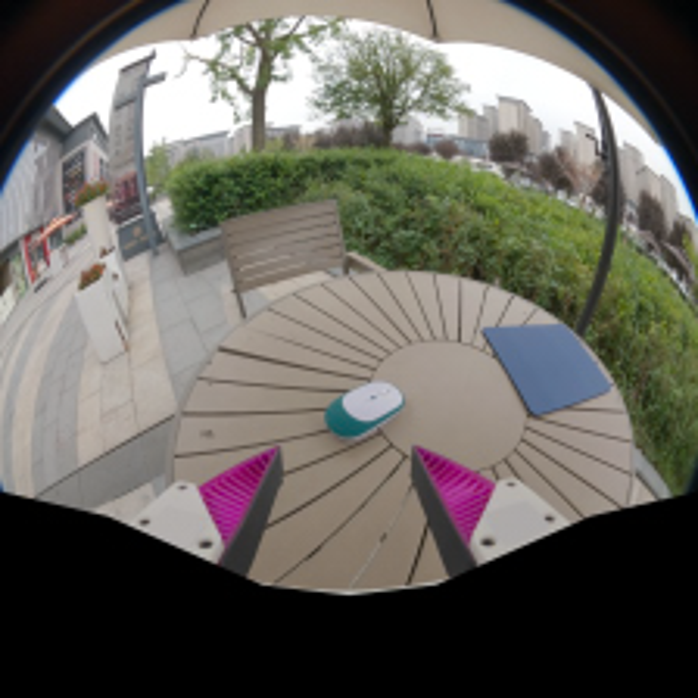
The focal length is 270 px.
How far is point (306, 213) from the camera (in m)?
0.945
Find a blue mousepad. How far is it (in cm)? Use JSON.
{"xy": [549, 366], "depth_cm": 38.3}
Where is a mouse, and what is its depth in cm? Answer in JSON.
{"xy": [359, 412], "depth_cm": 30.5}
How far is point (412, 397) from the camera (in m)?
0.356
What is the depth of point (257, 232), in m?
0.887
